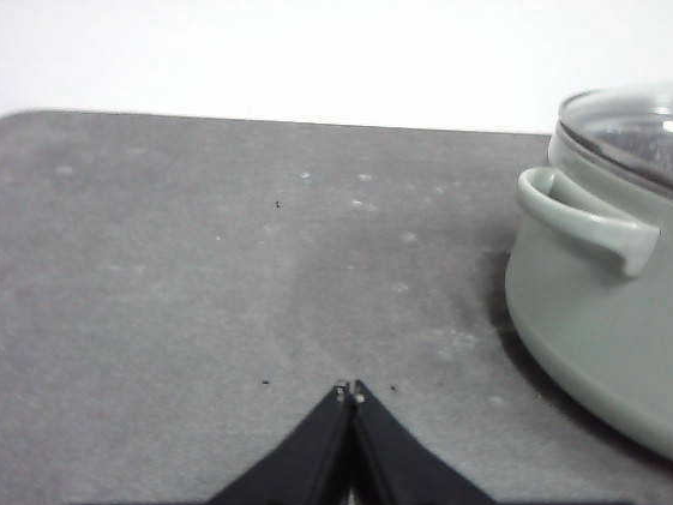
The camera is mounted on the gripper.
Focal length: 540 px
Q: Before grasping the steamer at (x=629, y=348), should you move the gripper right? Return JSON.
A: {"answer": true}
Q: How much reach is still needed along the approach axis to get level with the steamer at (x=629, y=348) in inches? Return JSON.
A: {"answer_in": 4.4}
